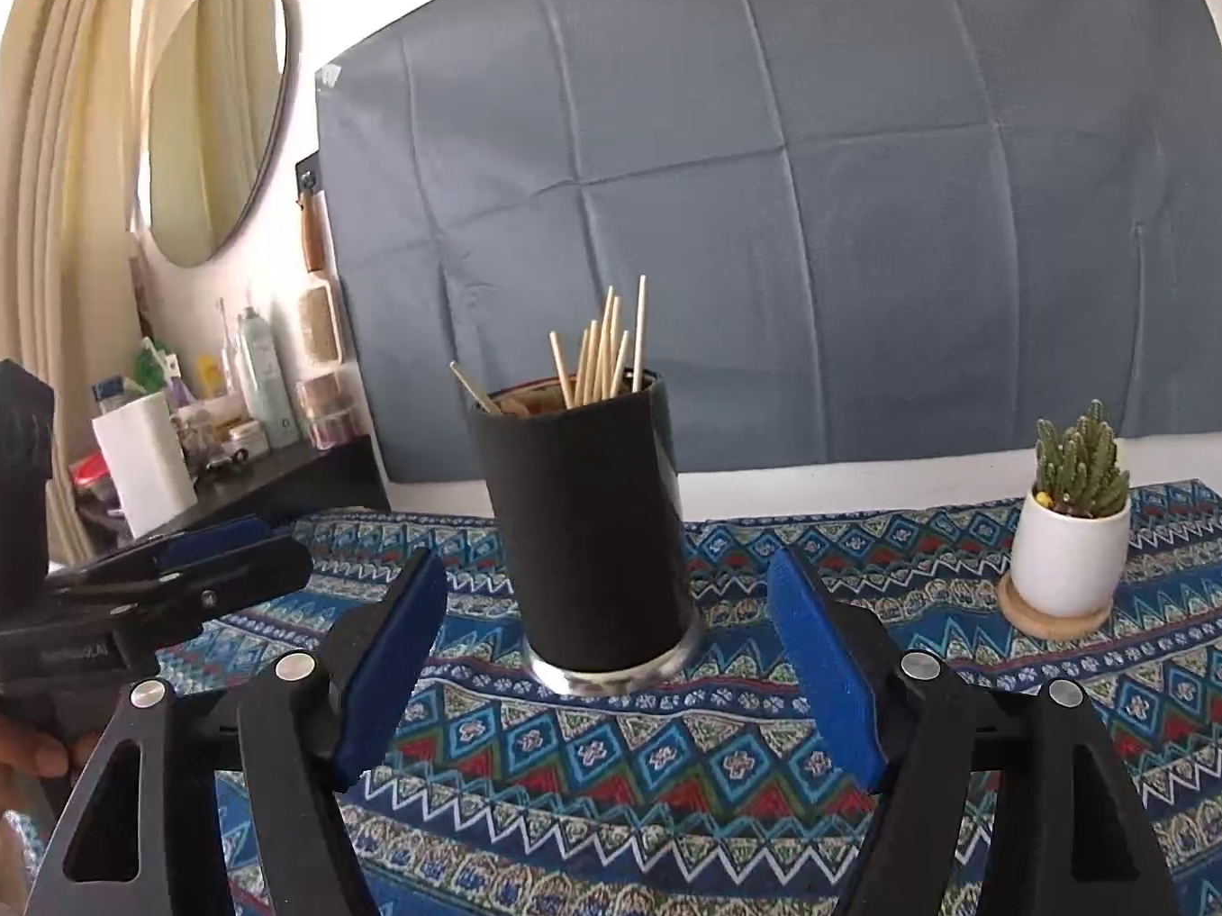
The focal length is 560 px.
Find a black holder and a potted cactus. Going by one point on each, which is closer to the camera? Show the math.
Black holder: pixel (583, 483), depth: about 26.3 cm
Potted cactus: pixel (1069, 548), depth: about 21.0 cm
Depths: 21.0 < 26.3
Closer to the camera: potted cactus
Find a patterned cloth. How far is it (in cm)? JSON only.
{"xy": [679, 832], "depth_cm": 18.2}
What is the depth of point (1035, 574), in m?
0.233
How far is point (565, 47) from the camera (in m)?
0.489
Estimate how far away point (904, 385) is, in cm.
46.2
